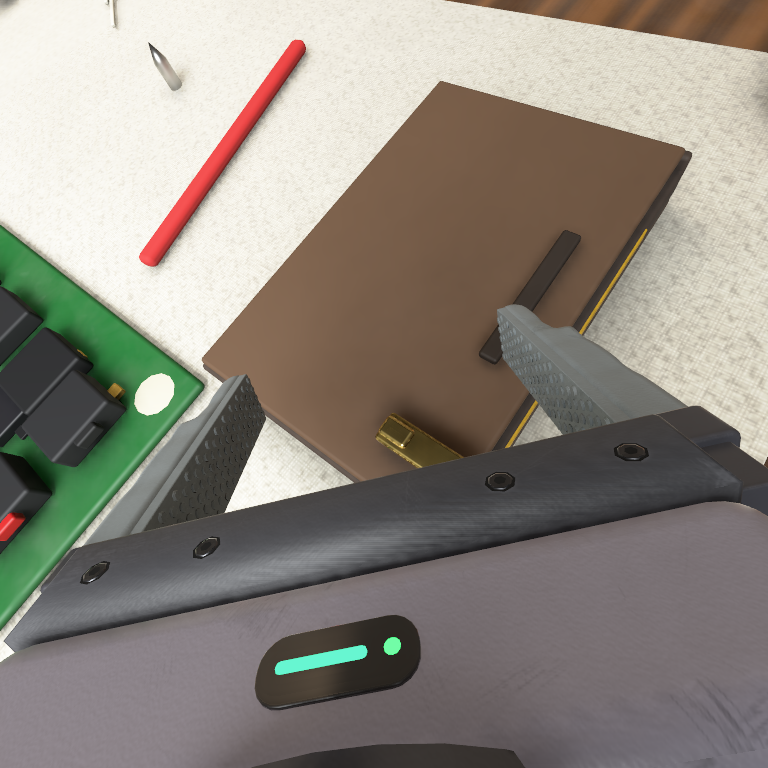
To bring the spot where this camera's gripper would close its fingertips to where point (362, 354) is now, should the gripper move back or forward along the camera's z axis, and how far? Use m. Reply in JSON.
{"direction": "forward", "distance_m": 0.076}

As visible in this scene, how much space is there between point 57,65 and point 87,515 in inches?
26.86

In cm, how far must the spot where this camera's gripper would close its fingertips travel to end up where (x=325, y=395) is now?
7.9

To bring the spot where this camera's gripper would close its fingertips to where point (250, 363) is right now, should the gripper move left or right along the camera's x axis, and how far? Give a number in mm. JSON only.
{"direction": "left", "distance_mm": 84}

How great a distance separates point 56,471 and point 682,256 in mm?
493

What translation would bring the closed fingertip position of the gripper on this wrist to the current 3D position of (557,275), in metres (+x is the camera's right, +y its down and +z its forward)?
(0.109, -0.058, 0.070)

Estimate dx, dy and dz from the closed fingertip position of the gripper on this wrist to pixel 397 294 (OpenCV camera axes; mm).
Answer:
(12, -50, 87)

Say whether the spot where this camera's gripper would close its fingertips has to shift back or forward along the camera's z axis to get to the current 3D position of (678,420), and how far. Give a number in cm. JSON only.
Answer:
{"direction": "back", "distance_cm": 10.2}

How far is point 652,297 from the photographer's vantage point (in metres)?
0.290

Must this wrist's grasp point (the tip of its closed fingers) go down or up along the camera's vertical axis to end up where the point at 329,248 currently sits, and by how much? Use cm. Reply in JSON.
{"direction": "up", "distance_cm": 8.8}

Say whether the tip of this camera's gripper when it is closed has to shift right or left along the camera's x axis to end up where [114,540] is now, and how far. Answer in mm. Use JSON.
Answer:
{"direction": "left", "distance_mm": 48}

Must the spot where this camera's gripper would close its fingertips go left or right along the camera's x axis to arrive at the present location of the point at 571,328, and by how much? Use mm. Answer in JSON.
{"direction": "right", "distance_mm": 65}

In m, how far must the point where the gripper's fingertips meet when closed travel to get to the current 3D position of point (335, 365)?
0.081

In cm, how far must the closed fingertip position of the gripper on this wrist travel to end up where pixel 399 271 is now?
11.6

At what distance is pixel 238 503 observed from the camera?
0.296 m

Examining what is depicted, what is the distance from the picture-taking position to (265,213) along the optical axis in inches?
15.79

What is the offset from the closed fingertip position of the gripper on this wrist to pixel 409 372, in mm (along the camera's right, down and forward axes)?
(19, 1, 65)

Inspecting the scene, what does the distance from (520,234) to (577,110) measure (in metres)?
0.191

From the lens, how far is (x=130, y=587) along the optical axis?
6.8 cm

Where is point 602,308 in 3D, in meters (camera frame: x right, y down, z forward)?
(0.153, -0.053, 0.294)
